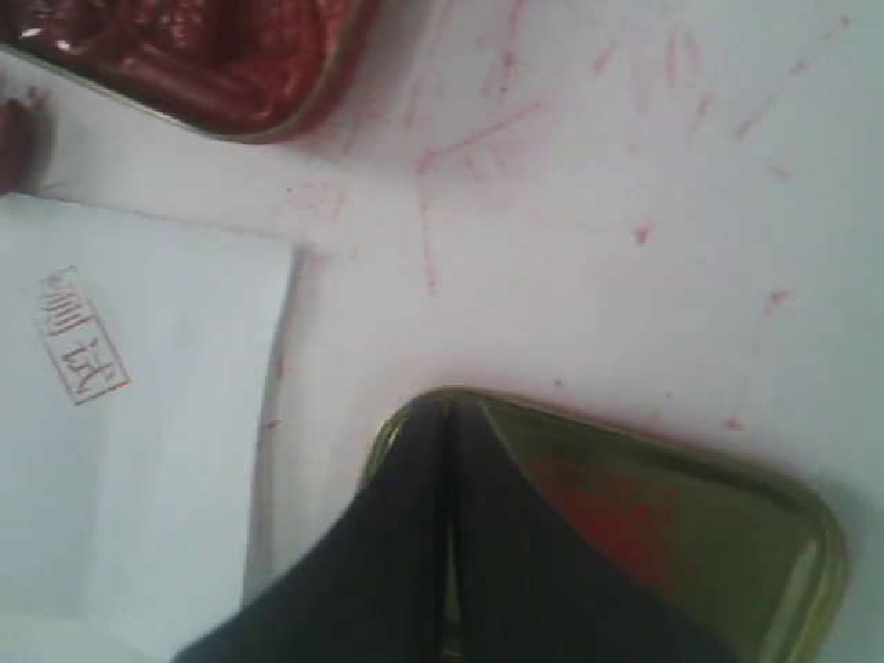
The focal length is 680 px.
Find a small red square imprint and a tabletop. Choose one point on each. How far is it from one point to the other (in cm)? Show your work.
Small red square imprint: at (84, 352), depth ≈ 21.1 cm
Tabletop: at (456, 152), depth ≈ 18.6 cm
Difference across the image ≈ 12.7 cm
Depth difference = 21.1 − 18.6 = 2.5 cm
Straight-line distance = √(difference across the image² + depth difference²) = √(12.7² + 2.5²) = 12.9 cm
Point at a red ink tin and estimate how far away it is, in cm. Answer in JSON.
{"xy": [207, 69], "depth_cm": 18.2}
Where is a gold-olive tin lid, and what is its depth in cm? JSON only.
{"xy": [691, 524], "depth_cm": 18.2}
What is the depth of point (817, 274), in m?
0.18
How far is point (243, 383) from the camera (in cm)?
20.5
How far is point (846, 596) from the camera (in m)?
0.18
